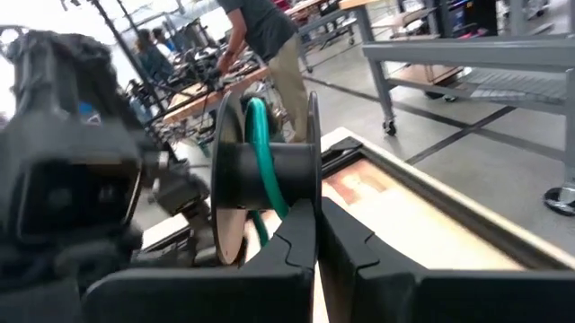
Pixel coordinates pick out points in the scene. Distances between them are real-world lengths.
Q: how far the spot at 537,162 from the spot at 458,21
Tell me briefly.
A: 1.74 m or so.
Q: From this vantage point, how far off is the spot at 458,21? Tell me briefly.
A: The camera is 2.58 m from the spot at 458,21.
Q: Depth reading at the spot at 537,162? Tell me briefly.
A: The camera is 1.41 m from the spot at 537,162.
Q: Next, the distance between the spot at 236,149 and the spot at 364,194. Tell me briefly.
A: Somewhere around 0.45 m.
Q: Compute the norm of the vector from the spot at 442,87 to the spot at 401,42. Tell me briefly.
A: It's about 0.35 m.
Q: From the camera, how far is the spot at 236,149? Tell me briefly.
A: 0.12 m.
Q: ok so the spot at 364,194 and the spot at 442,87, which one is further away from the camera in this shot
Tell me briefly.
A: The spot at 442,87 is further away.
